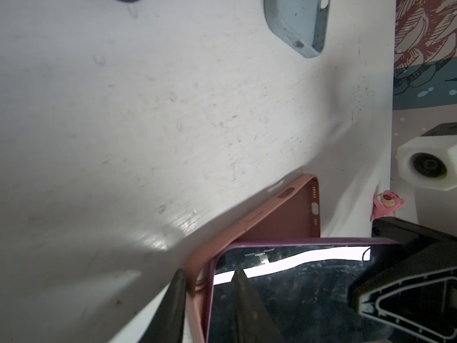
The small pink toy sits on which side of the fingers, left or right?
Answer:
right
How far ahead, along the approach direction, is the small pink toy from the gripper fingers?
Answer:
approximately 22.5 cm
